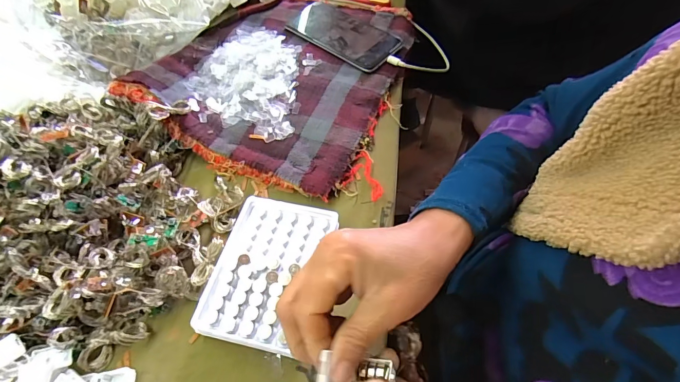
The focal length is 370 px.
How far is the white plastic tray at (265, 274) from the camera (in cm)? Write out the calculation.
Opposite edges: (289, 202), (238, 344)
Real size ≈ 13.5 cm
Size in the image = √((289 − 238)² + (344 − 202)²) = 151 px
Distance = focal length × real size / size in the image = 370 × 13.5 / 151 = 33.1 cm
